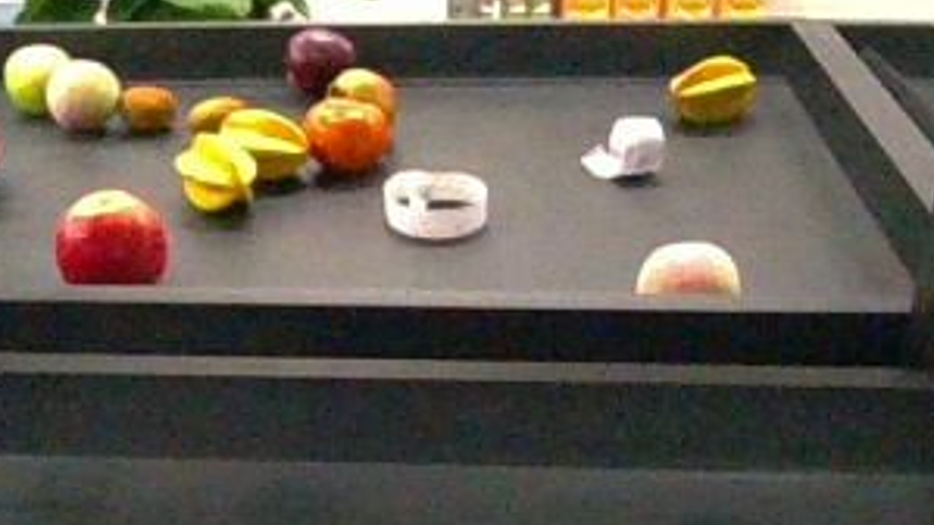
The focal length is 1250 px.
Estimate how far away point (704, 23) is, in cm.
153.9
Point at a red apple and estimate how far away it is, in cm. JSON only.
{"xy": [114, 229], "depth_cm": 104.8}
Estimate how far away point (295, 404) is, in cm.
83.8
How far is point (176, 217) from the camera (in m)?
1.214
